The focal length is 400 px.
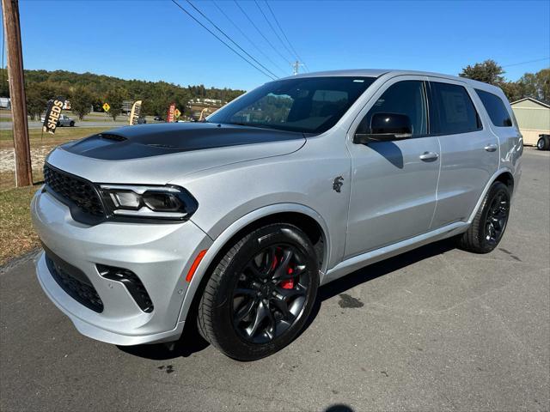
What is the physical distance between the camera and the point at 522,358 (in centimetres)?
269

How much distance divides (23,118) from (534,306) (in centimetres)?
877

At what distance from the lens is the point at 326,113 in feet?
9.73

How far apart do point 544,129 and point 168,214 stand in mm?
40825

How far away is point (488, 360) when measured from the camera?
8.69ft

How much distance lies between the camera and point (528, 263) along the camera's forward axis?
14.8 ft

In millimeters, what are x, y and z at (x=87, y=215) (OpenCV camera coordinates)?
(-987, 52, 2100)

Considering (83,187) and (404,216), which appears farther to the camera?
(404,216)

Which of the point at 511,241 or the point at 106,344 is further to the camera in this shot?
the point at 511,241

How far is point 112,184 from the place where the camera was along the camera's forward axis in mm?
1984

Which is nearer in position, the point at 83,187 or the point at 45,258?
the point at 83,187

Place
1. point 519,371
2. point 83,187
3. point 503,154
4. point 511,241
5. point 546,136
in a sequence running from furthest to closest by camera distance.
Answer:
point 546,136 → point 511,241 → point 503,154 → point 519,371 → point 83,187

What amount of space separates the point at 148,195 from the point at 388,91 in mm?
2116

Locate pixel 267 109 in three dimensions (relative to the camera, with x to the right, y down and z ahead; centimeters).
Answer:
(-6, -83, 345)

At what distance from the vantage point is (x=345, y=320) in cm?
309

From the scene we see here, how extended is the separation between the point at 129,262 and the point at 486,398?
83.4 inches

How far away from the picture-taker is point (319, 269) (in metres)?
2.75

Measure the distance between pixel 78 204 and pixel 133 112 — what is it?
1767 centimetres

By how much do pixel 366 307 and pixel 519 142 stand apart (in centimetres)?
308

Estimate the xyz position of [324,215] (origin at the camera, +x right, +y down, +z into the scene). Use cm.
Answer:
(32, 6, 259)

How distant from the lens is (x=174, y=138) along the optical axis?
2459 millimetres

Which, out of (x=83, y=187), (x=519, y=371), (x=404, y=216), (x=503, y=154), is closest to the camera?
(x=83, y=187)

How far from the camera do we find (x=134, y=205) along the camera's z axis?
78.1 inches
